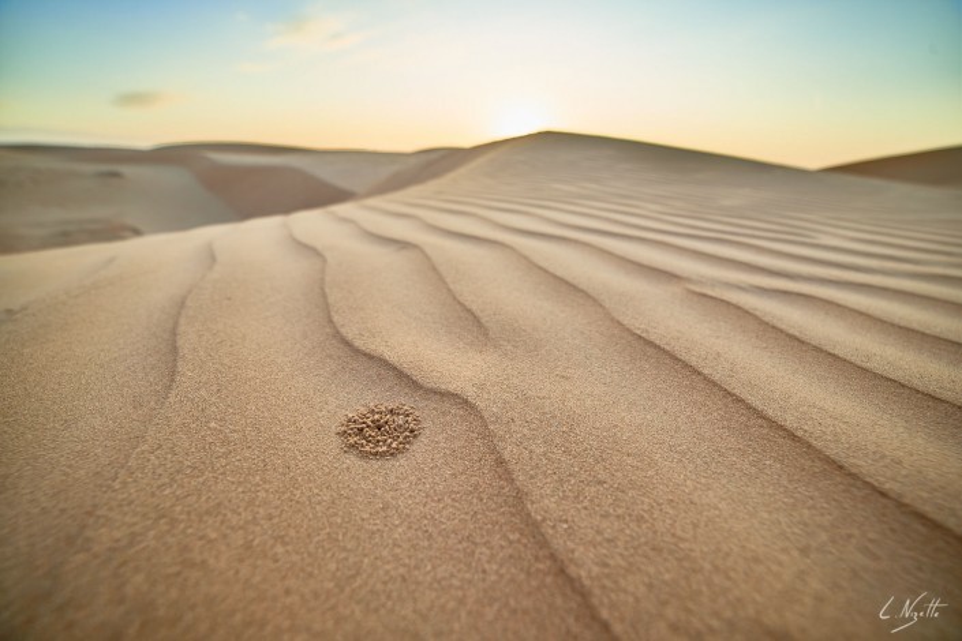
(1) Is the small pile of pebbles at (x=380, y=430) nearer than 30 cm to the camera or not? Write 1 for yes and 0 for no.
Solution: 0
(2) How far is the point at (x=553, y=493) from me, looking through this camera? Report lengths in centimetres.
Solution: approximately 31.9 cm
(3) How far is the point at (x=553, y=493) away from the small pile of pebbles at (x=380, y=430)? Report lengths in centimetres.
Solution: approximately 13.4 cm
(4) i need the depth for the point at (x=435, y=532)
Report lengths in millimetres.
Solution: approximately 298 mm
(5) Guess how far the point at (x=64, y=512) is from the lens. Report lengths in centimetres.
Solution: approximately 30.2 cm
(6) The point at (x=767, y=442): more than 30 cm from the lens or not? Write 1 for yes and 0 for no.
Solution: 1
